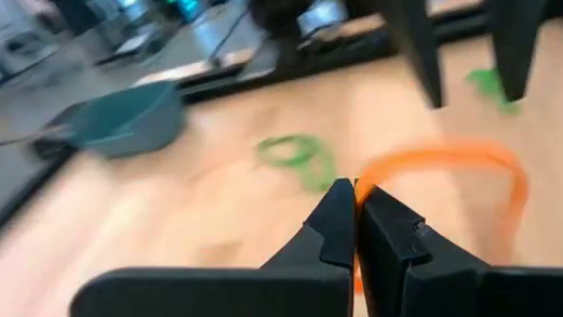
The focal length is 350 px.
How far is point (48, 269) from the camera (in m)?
0.364
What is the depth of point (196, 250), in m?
0.322
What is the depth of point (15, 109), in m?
3.756
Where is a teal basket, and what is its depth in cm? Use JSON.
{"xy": [152, 121], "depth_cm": 45.5}
